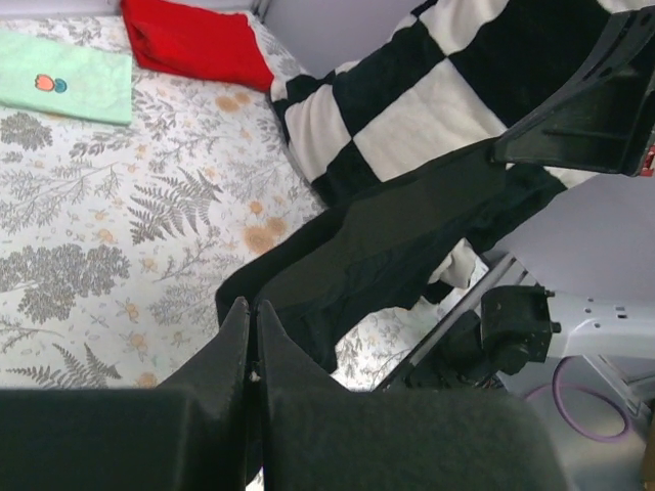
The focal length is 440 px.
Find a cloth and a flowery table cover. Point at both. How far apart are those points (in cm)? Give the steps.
Cloth: pixel (194, 43), depth ≈ 72.4 cm
Flowery table cover: pixel (66, 230), depth ≈ 48.0 cm
Difference in the image plane ≈ 33.7 cm
Depth difference = 72.4 - 48.0 = 24.4 cm
Total distance = √(difference in the image plane² + depth difference²) = √(33.7² + 24.4²) = 41.6 cm
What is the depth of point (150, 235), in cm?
52.1
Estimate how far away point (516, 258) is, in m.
0.810
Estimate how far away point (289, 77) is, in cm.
84.1
